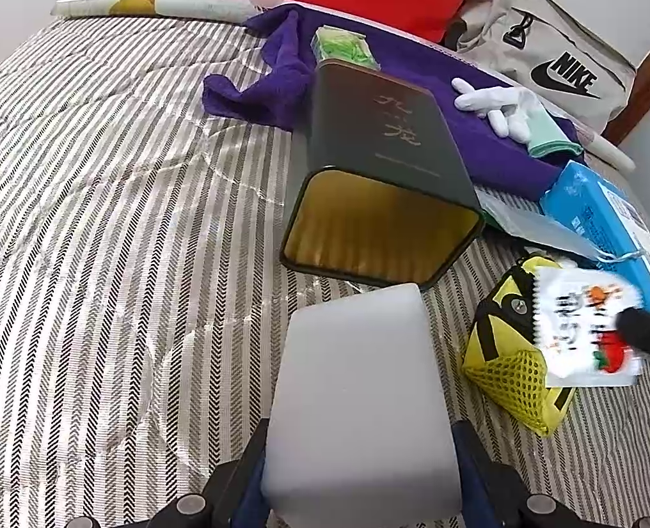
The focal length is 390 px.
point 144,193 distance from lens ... 192 millimetres
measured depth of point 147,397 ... 130 millimetres
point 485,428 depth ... 163 millimetres
